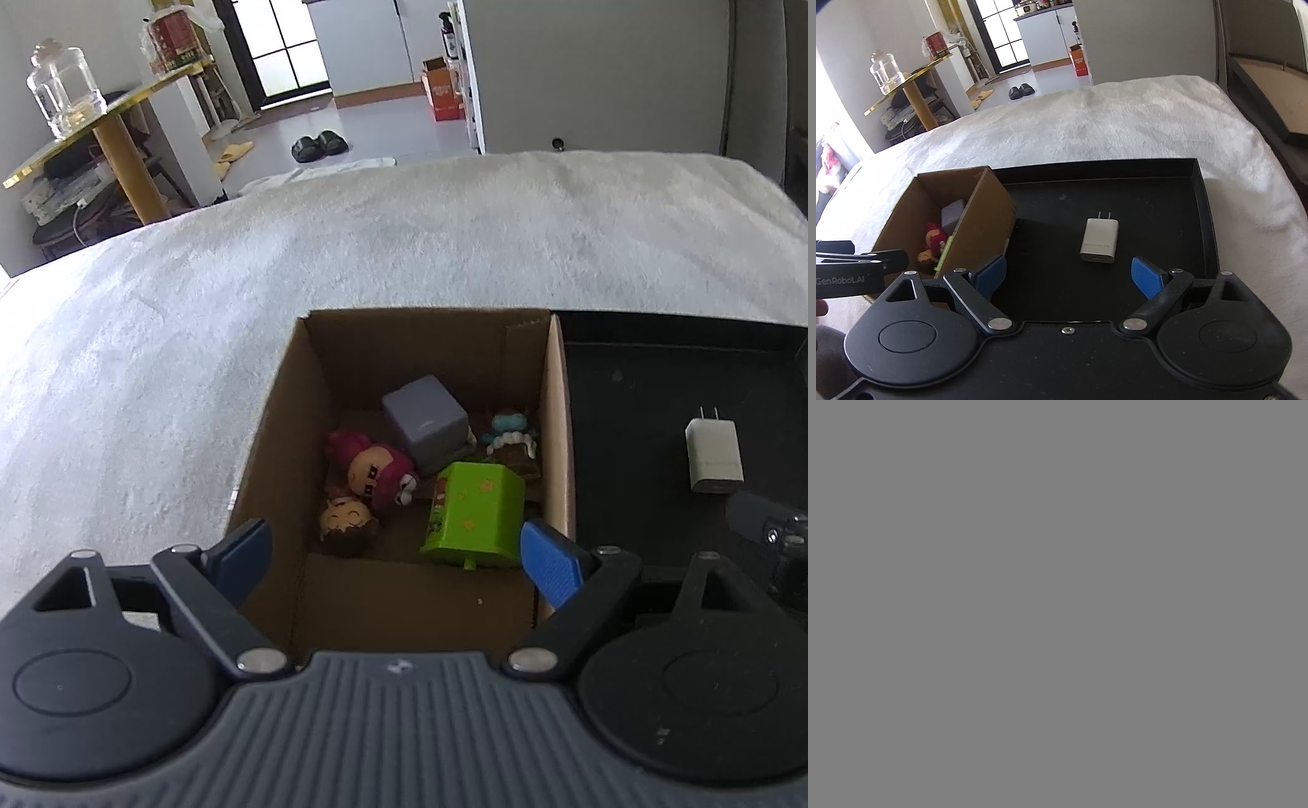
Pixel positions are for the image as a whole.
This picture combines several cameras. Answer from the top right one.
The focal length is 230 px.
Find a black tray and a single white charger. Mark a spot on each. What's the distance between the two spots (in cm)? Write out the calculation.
Black tray: at (1200, 191), depth ≈ 24.4 cm
Single white charger: at (1099, 240), depth ≈ 24.2 cm
Offset in the image plane ≈ 13.7 cm
Depth offset = 24.4 - 24.2 = 0.2 cm
Total distance = √(offset in the image plane² + depth offset²) = √(13.7² + 0.2²) = 13.7 cm
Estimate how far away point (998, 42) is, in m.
2.458
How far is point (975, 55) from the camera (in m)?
2.448
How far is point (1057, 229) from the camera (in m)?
0.289
